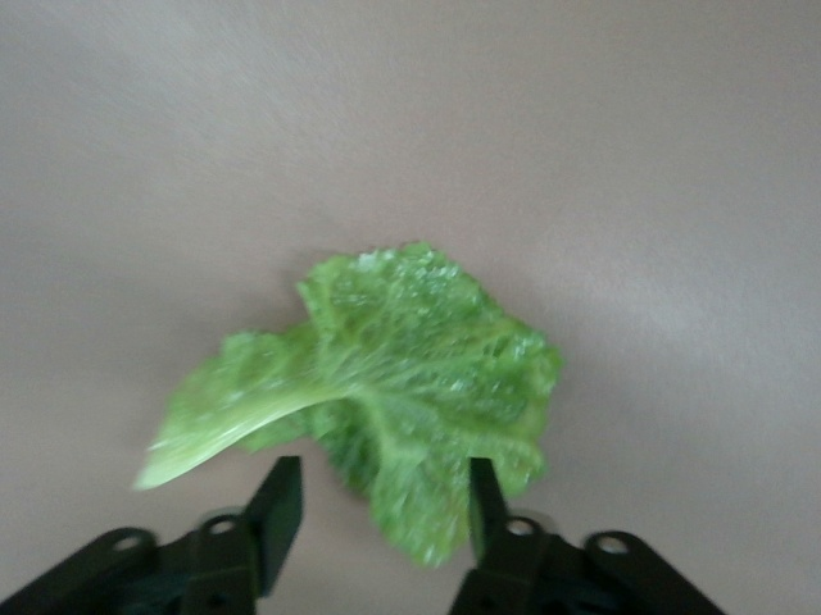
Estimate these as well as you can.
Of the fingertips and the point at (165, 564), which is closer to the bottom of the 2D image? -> The point at (165, 564) is closer to the bottom edge than the fingertips.
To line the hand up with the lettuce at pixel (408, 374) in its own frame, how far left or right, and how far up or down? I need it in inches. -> The gripper should go 0.3 inches to the right and 1.4 inches up.
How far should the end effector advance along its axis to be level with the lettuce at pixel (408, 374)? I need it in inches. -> 1.5 inches or so.
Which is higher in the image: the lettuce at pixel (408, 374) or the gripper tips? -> The lettuce at pixel (408, 374) is higher in the image.
